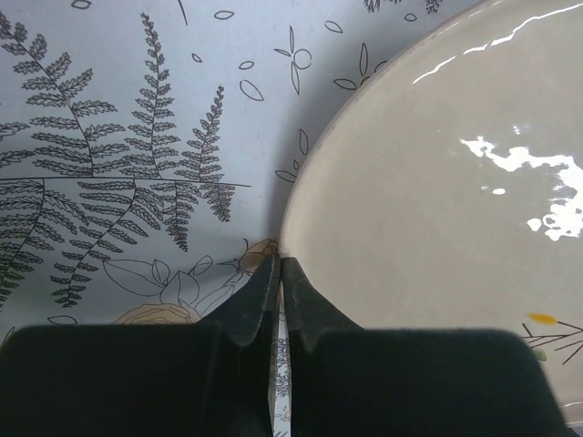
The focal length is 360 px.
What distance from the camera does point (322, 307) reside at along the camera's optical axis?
90mm

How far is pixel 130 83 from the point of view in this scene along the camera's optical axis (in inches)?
4.03

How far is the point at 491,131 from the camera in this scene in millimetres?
130

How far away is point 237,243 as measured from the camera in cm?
14.5

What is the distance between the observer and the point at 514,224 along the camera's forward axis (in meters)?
0.15

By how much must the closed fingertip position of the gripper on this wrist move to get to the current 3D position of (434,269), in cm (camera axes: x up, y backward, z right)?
(-0.3, -0.9, 6.8)

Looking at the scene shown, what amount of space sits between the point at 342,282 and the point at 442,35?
10.0cm

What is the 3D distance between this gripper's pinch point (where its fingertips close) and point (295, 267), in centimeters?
2.3

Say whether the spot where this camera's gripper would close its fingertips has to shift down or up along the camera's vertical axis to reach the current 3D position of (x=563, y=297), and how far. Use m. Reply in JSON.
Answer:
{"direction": "down", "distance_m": 0.019}

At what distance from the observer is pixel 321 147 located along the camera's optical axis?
0.430 feet

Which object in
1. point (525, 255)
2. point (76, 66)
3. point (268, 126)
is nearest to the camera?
point (76, 66)

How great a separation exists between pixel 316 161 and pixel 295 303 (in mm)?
60

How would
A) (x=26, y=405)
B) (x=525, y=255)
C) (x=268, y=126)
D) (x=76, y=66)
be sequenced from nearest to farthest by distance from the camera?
(x=26, y=405) < (x=76, y=66) < (x=268, y=126) < (x=525, y=255)

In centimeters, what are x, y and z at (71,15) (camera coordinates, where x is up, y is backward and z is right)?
(5.2, -9.0, -5.4)

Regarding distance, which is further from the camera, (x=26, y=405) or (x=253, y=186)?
(x=253, y=186)

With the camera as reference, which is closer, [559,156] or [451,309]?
[559,156]

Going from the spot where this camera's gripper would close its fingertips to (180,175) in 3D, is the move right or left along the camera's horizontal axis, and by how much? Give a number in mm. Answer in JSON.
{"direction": "left", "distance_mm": 34}

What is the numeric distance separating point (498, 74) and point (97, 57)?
0.13m

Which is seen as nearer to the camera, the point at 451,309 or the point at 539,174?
the point at 539,174

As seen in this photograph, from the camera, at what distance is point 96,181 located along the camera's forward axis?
0.364 ft

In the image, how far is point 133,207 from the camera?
12.0 cm

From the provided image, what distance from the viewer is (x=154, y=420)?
29 mm

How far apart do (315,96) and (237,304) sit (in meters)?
0.08

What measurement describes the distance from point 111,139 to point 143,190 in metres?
0.02

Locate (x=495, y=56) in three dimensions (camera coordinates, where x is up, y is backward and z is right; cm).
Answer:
(5.5, -11.7, 7.0)

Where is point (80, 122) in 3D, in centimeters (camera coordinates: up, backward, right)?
(2.9, -10.2, -5.9)

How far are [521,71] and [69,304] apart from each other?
0.582 feet
